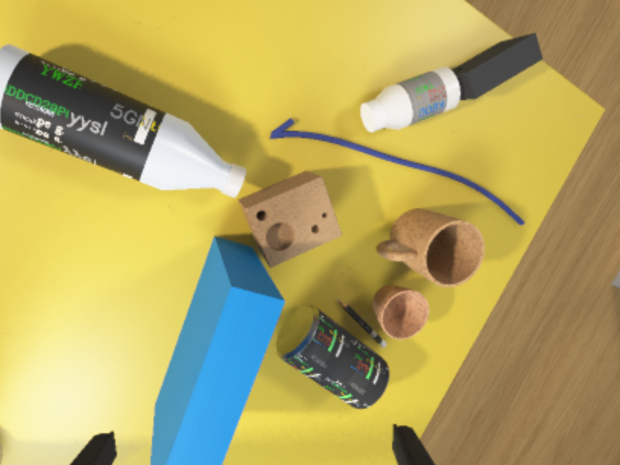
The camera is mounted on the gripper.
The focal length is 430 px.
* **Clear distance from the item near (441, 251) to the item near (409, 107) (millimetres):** 96
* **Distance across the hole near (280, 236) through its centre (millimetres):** 28
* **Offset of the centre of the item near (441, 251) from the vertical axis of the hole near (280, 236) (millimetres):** 178
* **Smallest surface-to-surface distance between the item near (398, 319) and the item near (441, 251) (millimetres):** 20
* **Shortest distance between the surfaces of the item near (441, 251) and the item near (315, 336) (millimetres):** 87
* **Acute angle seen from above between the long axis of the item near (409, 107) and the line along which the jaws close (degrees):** 18
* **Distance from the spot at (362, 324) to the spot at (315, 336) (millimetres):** 98
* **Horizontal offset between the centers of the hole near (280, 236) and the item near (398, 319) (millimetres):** 179
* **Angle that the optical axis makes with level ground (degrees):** 68
